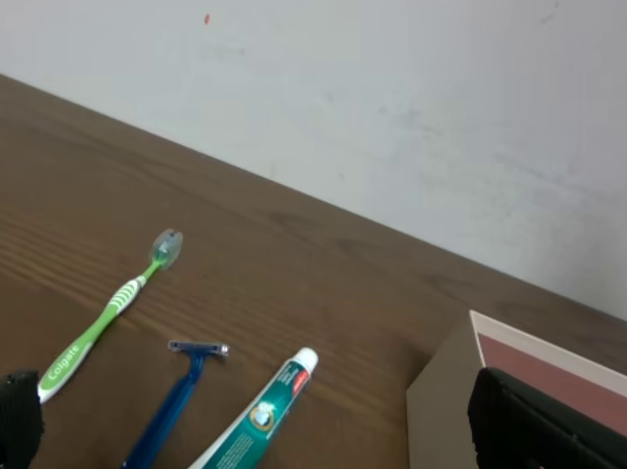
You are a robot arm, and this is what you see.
Q: If pixel size alone were used to judge real size, would that method overestimate or underestimate the green toothbrush at x=166, y=246 relative to the blue razor at x=139, y=462?
A: underestimate
Q: If a scanner moves across this frame right to left, which of the tube at x=255, y=422 or the blue razor at x=139, y=462 gets scanned earlier?
A: the tube
Q: If the green toothbrush at x=166, y=246 gets towed away from the middle of the image, which side goes last, left or right?
A: right
Q: If the photo were rotated 180 degrees, would the tube at x=255, y=422 be to the right or left of the blue razor at x=139, y=462?
A: left
